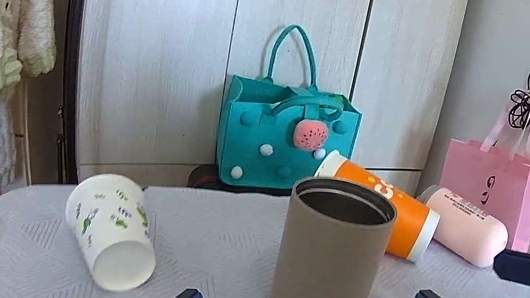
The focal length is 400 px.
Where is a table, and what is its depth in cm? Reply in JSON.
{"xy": [28, 246], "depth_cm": 29.2}
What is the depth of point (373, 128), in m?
1.134
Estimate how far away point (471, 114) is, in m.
1.106
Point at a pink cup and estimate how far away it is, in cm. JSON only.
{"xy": [463, 228], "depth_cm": 42.9}
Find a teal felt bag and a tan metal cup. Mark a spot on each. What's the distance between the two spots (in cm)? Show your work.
Teal felt bag: at (286, 132), depth ≈ 80.9 cm
Tan metal cup: at (330, 260), depth ≈ 25.7 cm
Offset across the image ≈ 18.5 cm
Depth offset = 80.9 - 25.7 = 55.2 cm
Distance = √(offset across the image² + depth offset²) = √(18.5² + 55.2²) = 58.2 cm
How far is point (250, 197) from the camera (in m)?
0.474
